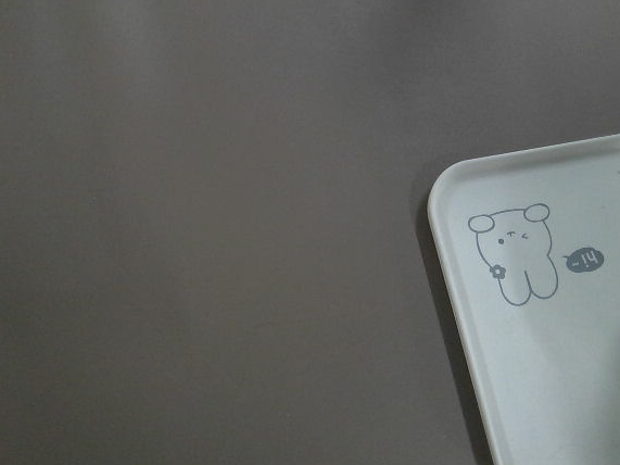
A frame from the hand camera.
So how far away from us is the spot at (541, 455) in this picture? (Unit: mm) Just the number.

308

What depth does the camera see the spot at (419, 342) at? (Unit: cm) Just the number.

31.6

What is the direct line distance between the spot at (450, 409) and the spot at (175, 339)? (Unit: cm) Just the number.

17.1

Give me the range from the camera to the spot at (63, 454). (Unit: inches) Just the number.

11.0

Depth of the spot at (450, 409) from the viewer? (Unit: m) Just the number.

0.309

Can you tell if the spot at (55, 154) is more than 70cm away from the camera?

no

